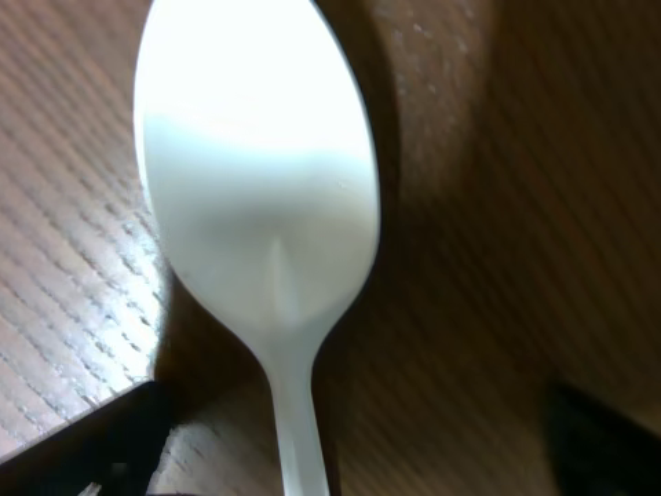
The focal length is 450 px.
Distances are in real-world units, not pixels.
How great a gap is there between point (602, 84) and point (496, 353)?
54mm

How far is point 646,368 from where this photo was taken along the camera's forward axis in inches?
3.58

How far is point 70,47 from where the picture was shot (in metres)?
0.077

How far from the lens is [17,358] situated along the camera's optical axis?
0.313ft

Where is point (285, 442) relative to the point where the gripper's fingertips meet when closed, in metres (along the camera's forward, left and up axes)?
(0.001, 0.013, -0.008)

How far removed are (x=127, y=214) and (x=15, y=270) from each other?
26 mm

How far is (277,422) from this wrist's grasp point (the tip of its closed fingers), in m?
0.015

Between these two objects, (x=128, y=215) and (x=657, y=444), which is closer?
(x=657, y=444)

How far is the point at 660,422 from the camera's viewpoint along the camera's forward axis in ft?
0.311

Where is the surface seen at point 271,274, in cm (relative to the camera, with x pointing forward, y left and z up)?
(8.2, 1.0, -0.5)

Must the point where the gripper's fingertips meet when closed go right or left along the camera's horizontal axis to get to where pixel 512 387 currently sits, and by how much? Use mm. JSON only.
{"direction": "right", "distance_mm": 36}

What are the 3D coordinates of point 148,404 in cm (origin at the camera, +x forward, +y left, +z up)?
(8.8, 3.5, -3.0)

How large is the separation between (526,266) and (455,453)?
0.046m

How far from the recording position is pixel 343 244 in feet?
0.262

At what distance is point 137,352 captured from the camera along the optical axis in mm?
94

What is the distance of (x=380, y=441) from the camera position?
0.323 ft

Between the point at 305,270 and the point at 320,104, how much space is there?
0.096ft

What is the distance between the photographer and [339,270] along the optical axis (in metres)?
0.082

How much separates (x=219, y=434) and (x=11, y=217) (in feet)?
0.198

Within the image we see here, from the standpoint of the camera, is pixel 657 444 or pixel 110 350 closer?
pixel 657 444

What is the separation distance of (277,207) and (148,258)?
3.0 centimetres

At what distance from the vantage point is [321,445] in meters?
0.099

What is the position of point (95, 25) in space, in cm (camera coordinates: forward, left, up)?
(7.6, 3.9, 3.7)
